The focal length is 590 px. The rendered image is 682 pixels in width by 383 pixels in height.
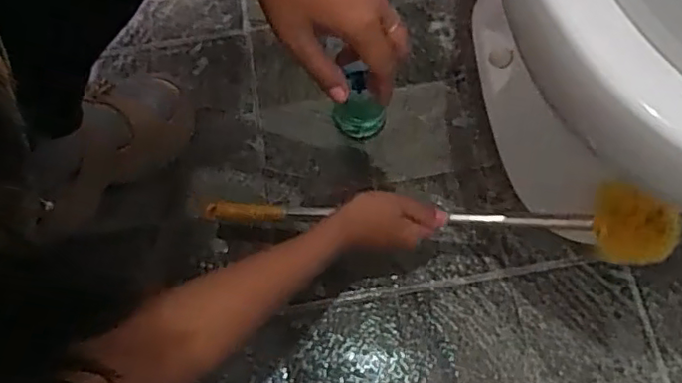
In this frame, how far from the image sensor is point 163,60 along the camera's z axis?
2.687 feet

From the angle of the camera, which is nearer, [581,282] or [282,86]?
[581,282]

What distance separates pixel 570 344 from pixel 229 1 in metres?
0.641

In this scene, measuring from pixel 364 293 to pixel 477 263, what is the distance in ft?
0.452

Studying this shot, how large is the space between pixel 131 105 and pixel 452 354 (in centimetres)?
47.7

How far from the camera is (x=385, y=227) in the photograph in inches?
22.59

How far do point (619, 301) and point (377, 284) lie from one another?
277mm

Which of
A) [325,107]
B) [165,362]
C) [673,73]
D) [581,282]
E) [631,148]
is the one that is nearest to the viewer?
[673,73]

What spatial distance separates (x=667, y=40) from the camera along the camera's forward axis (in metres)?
0.326

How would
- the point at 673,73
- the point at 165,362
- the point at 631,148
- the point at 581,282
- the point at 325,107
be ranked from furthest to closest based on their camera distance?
1. the point at 325,107
2. the point at 581,282
3. the point at 165,362
4. the point at 631,148
5. the point at 673,73

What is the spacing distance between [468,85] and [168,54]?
417 millimetres

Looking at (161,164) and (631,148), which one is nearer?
(631,148)

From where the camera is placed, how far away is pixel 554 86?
40.8 centimetres

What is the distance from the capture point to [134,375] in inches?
16.34

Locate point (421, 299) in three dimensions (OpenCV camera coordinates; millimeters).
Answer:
(92, 125, 677)

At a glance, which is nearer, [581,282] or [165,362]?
[165,362]

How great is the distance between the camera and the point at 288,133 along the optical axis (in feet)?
2.520

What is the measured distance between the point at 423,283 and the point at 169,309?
1.060ft

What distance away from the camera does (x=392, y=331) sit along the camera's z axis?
66.9cm

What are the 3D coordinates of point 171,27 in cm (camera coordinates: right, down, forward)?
(-24.2, -23.4, 83.8)

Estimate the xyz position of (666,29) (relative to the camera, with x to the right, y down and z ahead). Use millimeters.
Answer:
(180, -89, 323)

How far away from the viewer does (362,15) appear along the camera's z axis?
0.388 m

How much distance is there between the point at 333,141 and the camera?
0.760m
